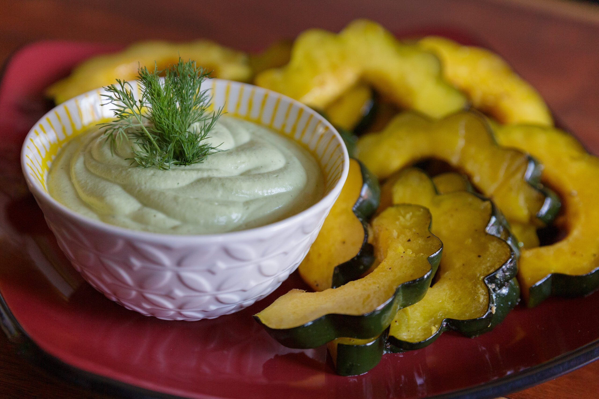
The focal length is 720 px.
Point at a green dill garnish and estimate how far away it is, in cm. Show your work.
Location: (163, 116)
Edge pixels: (104, 131), (221, 109)
Size in pixels = sqrt((221 - 104)**2 + (131 - 109)**2) = 119 px
Physical size ~ 4.4 cm
Depth = focal length * physical size / size in pixels = 720 * 4.4 / 119 = 26.6 cm
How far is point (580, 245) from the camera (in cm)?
28.7
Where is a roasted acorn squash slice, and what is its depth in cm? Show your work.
Location: (367, 64)
Edge pixels: (260, 73), (463, 97)
Size in pixels = sqrt((463 - 260)**2 + (97 - 73)**2) = 204 px
Physical size ~ 10.4 cm
Depth = focal length * physical size / size in pixels = 720 * 10.4 / 204 = 36.7 cm
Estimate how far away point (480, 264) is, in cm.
26.1
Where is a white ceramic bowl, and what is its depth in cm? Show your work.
Location: (186, 256)
Edge pixels: (49, 227), (332, 203)
Size in pixels = sqrt((332 - 49)**2 + (227 - 203)**2) = 284 px
Physical size ~ 9.2 cm
Depth = focal length * physical size / size in pixels = 720 * 9.2 / 284 = 23.3 cm
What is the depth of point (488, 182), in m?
0.308
